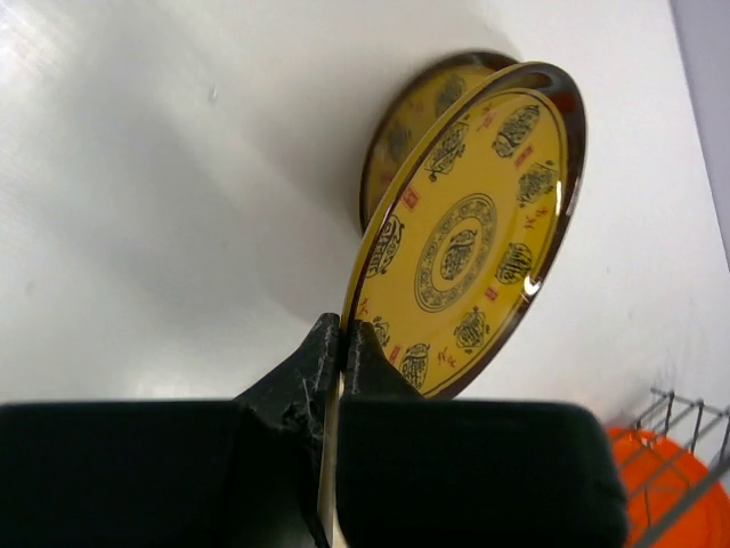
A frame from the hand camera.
> For this image, determine the depth of the bench @ (x=137, y=206).
198 millimeters
> Distance of the spot at (x=38, y=458) from the lens?
31 millimeters
> Depth check: which is nearer the camera, the spot at (x=283, y=394) or the spot at (x=505, y=120)?
The spot at (x=283, y=394)
> is the camera less than 380 millimeters away from the spot at (x=456, y=43)
(yes/no)
Yes
> How far does the camera sit from the spot at (x=435, y=287)?
205 millimeters
